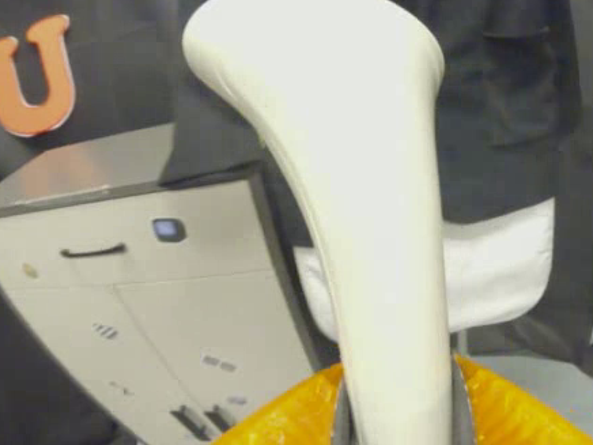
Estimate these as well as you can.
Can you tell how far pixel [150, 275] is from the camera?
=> 576 mm
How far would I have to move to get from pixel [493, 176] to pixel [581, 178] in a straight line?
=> 682 mm
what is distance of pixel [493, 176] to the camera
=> 450 mm
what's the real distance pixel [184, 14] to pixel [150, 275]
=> 383 mm
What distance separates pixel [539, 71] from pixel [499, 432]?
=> 456 mm
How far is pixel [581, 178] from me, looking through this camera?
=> 924 mm
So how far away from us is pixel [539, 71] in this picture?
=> 401 mm
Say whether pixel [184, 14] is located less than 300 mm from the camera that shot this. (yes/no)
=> no
